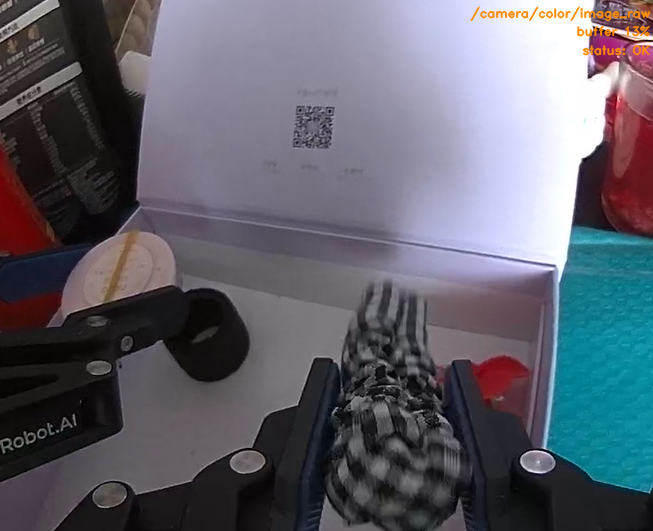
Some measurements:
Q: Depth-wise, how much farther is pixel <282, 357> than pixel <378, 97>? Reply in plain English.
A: The front-to-back separation from pixel <378, 97> back to pixel <282, 357> is 1.8 inches.
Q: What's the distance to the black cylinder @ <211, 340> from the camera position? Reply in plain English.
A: Along the camera's viewing axis, the black cylinder @ <211, 340> is 8.3 inches out.
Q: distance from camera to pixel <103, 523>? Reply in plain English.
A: Pixel <103, 523> appears at a camera distance of 2.4 inches.
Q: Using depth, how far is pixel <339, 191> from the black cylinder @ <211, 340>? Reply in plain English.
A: The black cylinder @ <211, 340> lies at a distance from pixel <339, 191> of about 3.5 inches.
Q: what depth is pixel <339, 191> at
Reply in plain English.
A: In camera coordinates, pixel <339, 191> has a depth of 7.7 inches.
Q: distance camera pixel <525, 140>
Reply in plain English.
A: Pixel <525, 140> has a depth from the camera of 6.3 inches.
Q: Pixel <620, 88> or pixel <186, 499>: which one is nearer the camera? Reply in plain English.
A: Of pixel <620, 88> and pixel <186, 499>, the one in front from the camera's view is pixel <186, 499>.
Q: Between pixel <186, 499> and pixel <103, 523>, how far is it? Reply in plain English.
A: Measured in 3D, the distance from pixel <103, 523> to pixel <186, 499> is 0.7 inches.
